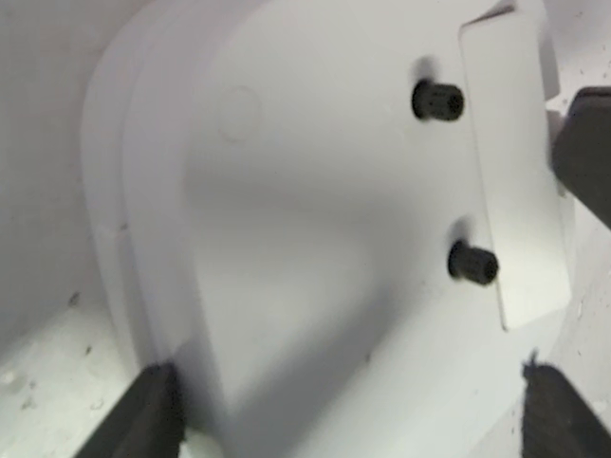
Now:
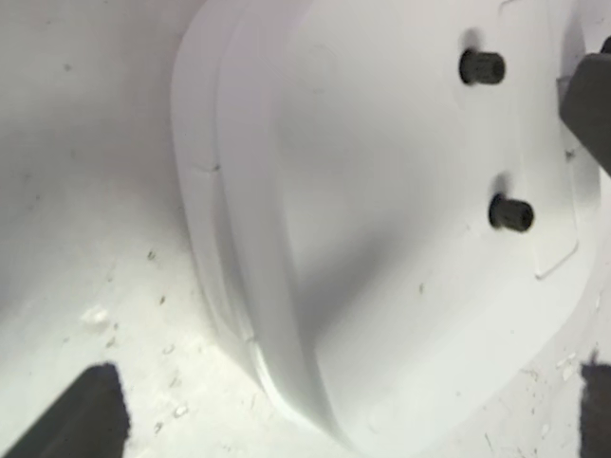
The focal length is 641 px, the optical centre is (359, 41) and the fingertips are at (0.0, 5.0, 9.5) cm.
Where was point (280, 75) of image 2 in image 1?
[192, 123]
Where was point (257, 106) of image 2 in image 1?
[166, 159]
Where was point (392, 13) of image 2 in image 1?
[329, 44]
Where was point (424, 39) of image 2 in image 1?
[369, 72]
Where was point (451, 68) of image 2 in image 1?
[402, 103]
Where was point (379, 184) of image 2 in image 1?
[317, 240]
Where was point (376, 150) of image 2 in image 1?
[312, 201]
